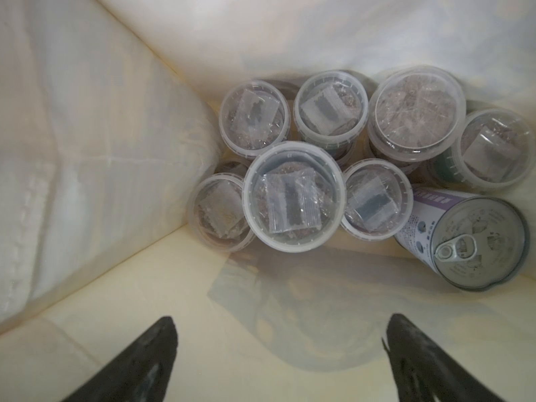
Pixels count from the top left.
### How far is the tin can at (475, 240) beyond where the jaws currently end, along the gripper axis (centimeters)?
8.6

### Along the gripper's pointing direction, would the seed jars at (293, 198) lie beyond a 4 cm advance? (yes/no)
Yes.

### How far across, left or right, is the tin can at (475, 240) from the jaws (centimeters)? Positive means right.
15.5

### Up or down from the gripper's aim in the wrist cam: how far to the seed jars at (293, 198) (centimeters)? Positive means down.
-2.1

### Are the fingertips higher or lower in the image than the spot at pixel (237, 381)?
Higher.

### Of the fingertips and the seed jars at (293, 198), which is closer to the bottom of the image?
The fingertips.

